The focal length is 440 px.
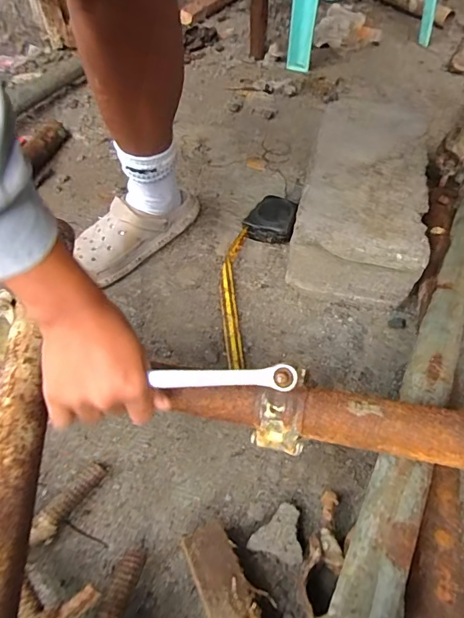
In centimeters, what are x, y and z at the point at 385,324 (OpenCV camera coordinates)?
(23.0, 2.3, 65.6)

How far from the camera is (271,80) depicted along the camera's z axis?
3.695ft

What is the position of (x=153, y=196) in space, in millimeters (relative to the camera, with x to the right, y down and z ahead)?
(-124, -178, 692)

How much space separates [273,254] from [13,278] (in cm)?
49.6

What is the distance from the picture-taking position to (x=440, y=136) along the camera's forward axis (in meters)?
0.978

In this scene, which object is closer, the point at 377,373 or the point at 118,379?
the point at 118,379

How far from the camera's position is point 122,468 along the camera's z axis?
54.0 cm

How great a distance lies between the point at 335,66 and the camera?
118.2cm

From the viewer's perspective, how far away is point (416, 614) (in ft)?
1.187

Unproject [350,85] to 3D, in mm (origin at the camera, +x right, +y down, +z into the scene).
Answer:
(298, -561, 1097)

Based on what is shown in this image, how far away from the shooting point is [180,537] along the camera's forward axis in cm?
48.9

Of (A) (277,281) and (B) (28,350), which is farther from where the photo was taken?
(A) (277,281)

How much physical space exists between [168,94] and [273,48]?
793mm

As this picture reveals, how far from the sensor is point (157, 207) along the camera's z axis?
0.709 meters

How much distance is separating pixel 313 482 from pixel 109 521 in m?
0.241

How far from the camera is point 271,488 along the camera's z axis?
20.48 inches

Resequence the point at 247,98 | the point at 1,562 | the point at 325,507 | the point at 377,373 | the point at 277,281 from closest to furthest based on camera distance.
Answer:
the point at 1,562
the point at 325,507
the point at 377,373
the point at 277,281
the point at 247,98

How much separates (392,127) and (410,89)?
436mm

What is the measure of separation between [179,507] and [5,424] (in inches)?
9.25

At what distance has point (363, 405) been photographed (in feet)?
1.288

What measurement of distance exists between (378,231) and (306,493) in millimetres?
355

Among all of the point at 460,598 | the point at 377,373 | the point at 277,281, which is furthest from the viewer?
the point at 277,281

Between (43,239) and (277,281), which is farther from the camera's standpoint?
(277,281)
